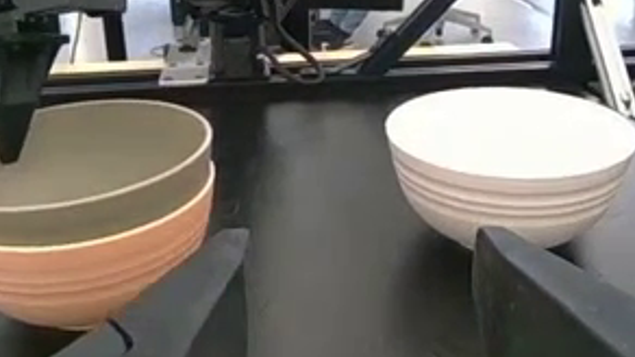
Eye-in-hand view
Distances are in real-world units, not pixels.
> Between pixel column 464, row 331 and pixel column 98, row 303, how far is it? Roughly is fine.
19 cm
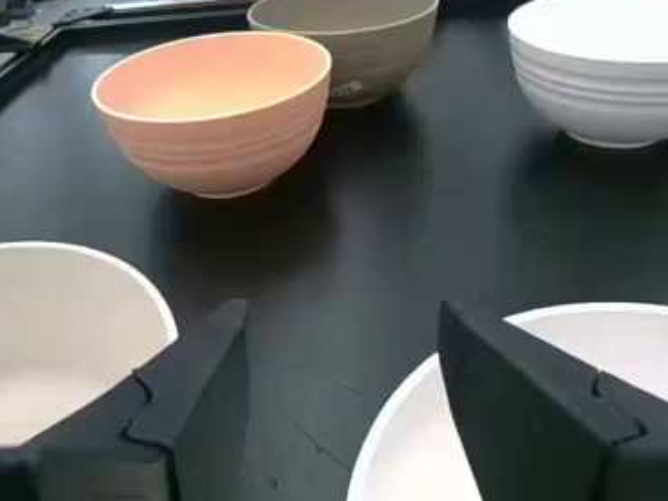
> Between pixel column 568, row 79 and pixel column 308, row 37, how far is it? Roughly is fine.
17 cm
